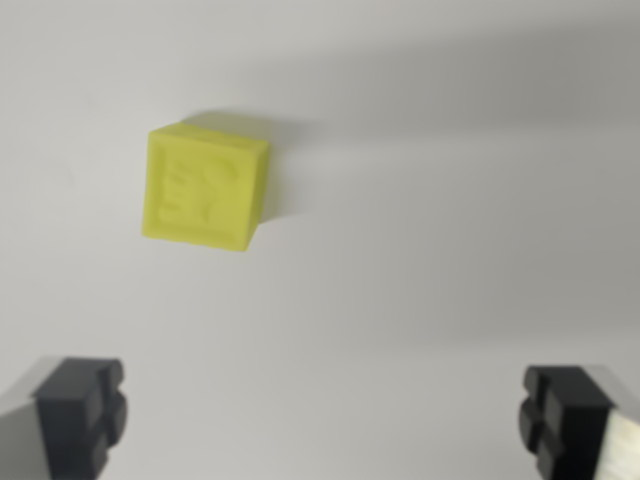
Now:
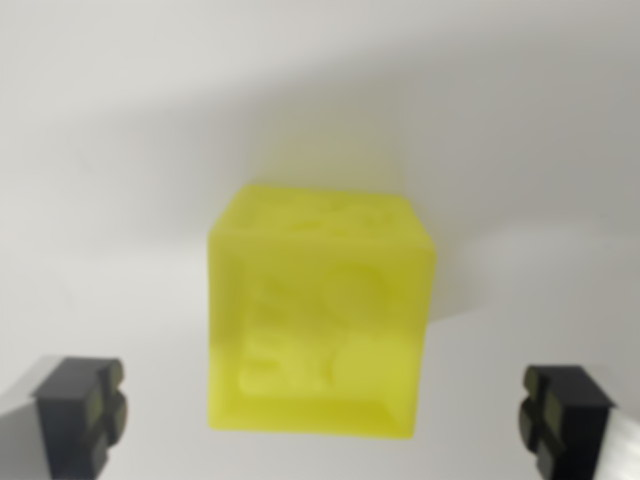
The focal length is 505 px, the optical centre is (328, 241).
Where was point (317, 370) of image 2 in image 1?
[199, 212]
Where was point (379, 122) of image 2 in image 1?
[256, 97]
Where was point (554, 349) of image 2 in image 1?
[351, 240]
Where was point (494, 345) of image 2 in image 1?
[317, 235]
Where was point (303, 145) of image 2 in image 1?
[213, 105]
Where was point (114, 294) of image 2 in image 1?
[98, 180]
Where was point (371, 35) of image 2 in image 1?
[253, 49]
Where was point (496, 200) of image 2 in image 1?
[319, 148]
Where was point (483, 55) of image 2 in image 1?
[313, 67]
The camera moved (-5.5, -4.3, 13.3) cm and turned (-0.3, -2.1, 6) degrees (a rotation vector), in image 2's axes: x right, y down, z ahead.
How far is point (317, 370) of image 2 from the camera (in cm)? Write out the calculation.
In image 1: (199, 212)
Lens distortion: small
Without the rotation = (199, 212) rotated by (0.3, 2.1, -6) degrees = (216, 222)
Parallax in y = 222 - 370 = -148 px
Pixels from centre = 222 - 241 = -19 px
Depth = (focal length · move down - pixels from centre · move ahead) / parallax = (505 · (-4.3) - (-19) · 13.3) / (-148) = (-2171.5 - (-252.7)) / (-148) = -1918.8 / (-148) = 13.0 cm
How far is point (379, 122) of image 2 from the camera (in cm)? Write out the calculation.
In image 1: (256, 97)
Lens distortion: small
Without the rotation = (256, 97) rotated by (0.3, 2.1, -6) degrees = (260, 102)
Parallax in x = 260 - 379 = -119 px
Pixels from centre = 260 - 328 = -68 px
Depth = (focal length · move right - pixels from centre · move ahead) / parallax = (505 · (-5.5) - (-68) · 13.3) / (-119) = (-2777.5 - (-904.4)) / (-119) = -1873.1 / (-119) = 15.7 cm
